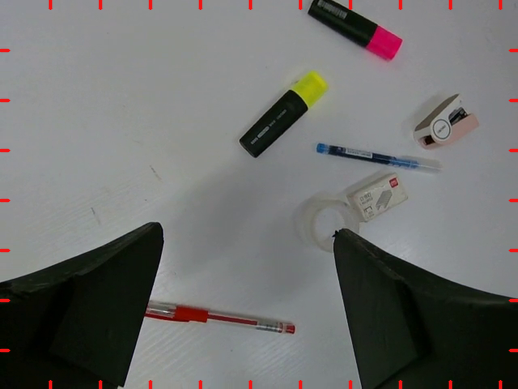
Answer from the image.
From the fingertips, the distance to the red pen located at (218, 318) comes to 173 mm.
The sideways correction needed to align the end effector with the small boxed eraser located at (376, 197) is 123 mm right.
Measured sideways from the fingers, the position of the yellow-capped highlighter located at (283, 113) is 28 mm right.
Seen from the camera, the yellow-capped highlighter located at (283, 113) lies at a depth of 308 mm.
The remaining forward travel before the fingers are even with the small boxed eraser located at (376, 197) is 121 mm.
